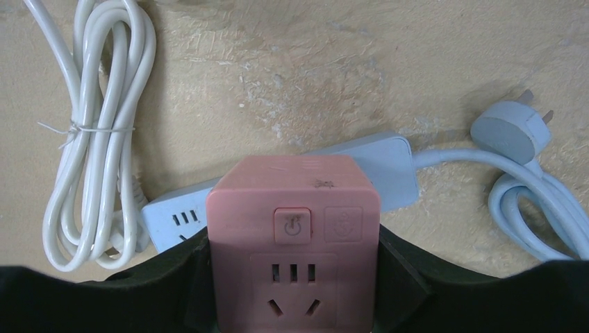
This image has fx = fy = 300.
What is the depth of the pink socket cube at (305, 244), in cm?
9.9
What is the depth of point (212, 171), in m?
0.210
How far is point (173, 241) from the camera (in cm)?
19.7
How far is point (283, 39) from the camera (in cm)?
18.3
